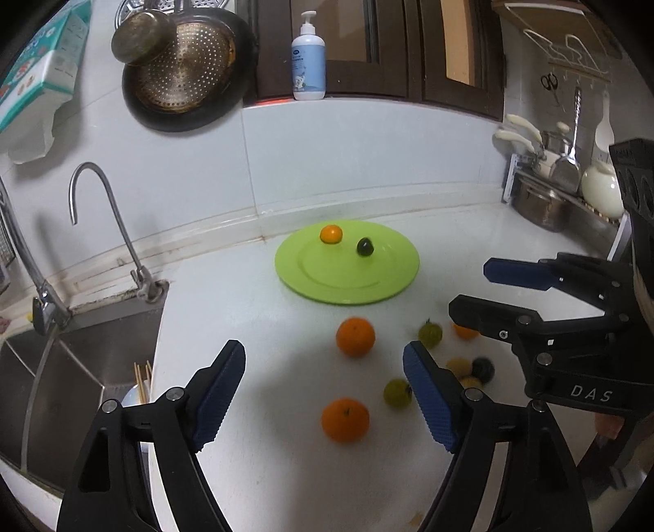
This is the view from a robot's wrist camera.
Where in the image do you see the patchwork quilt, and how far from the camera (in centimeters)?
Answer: The camera can't see the patchwork quilt from here.
Which of the spot at (x=419, y=314) and the spot at (x=456, y=105) is at the front, depth-wise?
Answer: the spot at (x=419, y=314)
Where in the image can you see a green plate?
Answer: (x=327, y=278)
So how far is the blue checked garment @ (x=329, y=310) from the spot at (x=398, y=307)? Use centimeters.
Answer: No blue checked garment in view, so I can't say.
